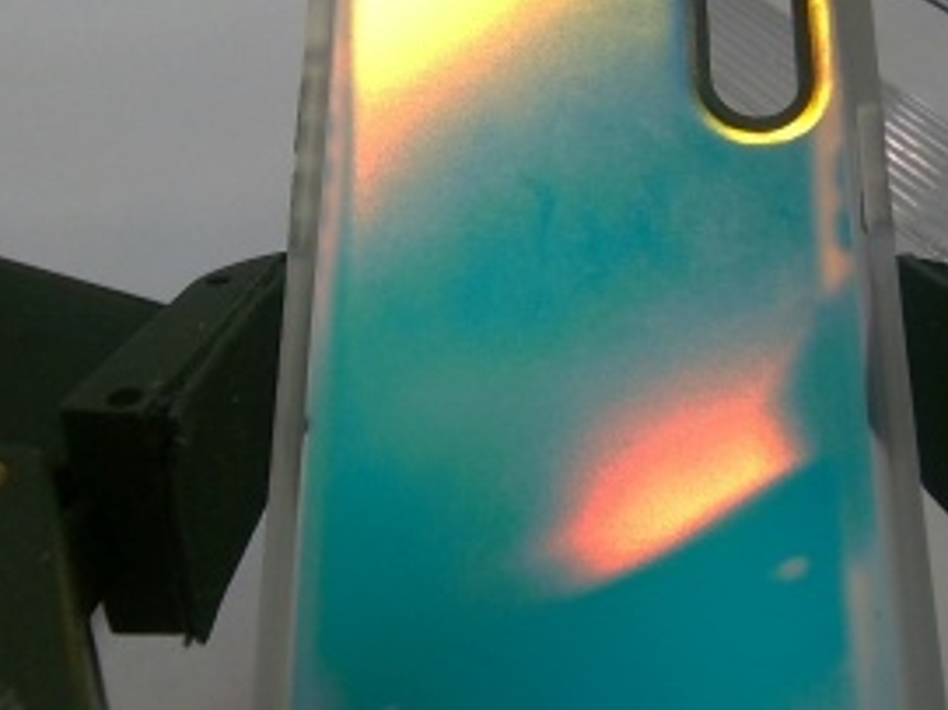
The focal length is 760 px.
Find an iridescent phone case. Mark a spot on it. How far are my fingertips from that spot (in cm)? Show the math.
Where the fingertips would meet: at (575, 304), depth: about 11.2 cm
Iridescent phone case: at (596, 491), depth: about 7.7 cm
Ahead = object depth - fingertip depth = 7.7 - 11.2 = -3.5 cm
Right of the fingertips: about -0.1 cm
Down from the fingertips: about 1.8 cm
Distance = sqrt(ahead^2 + right^2 + down^2) = sqrt((-3.5)^2 + (-0.1)^2 + 1.8^2) = 3.9 cm
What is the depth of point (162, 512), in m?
0.065
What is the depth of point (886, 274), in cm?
8.0
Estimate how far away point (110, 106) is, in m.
0.234
